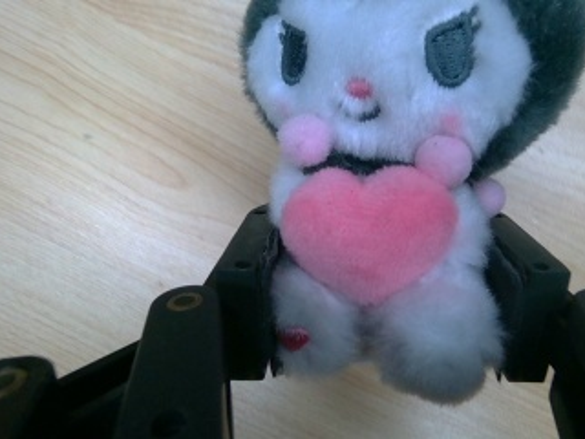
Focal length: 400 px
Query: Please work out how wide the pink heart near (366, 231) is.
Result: ~2.4 centimeters.
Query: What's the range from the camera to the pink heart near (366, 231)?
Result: ~6.1 centimeters.
